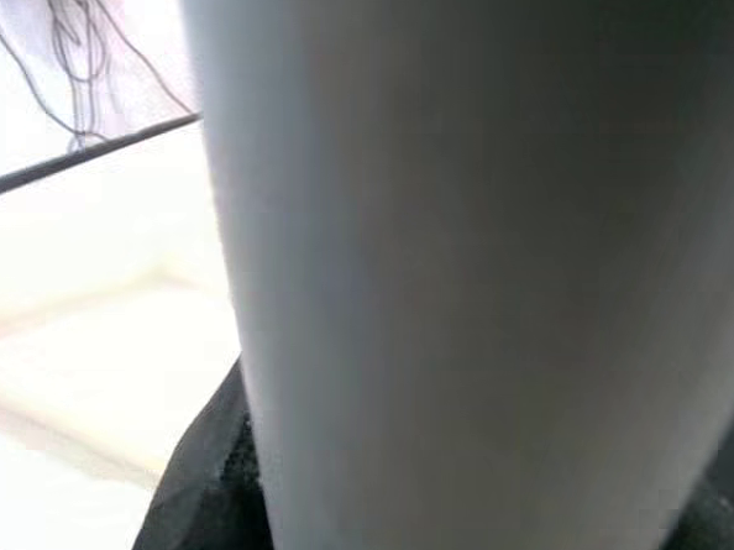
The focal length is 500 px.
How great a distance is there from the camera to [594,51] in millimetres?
37

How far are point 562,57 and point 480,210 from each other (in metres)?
0.01

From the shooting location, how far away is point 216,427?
67 mm

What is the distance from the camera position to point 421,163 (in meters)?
0.04

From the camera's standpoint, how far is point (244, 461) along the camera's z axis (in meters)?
0.06

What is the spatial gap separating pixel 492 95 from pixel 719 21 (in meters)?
0.02

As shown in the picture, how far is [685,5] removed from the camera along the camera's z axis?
3.6 cm

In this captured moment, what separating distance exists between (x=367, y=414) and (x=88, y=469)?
0.15 meters

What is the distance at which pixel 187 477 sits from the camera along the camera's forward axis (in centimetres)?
6.2

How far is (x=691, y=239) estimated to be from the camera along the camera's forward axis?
0.05 metres

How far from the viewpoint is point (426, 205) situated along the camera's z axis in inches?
1.71

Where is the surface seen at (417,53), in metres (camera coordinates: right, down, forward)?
(0.004, -0.017, 0.039)

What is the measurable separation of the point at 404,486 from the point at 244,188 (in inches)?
1.56

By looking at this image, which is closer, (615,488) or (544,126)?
(544,126)

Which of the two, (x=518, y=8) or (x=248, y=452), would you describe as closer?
(x=518, y=8)

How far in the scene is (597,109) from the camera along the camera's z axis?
0.129 feet

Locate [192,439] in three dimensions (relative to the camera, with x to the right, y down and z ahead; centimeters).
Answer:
(-2.3, 2.2, 6.7)

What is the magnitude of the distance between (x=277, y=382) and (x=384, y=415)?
0.01 metres

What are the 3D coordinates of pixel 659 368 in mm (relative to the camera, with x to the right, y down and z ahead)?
(31, 10, 53)

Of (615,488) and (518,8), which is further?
(615,488)

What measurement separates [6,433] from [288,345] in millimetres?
180
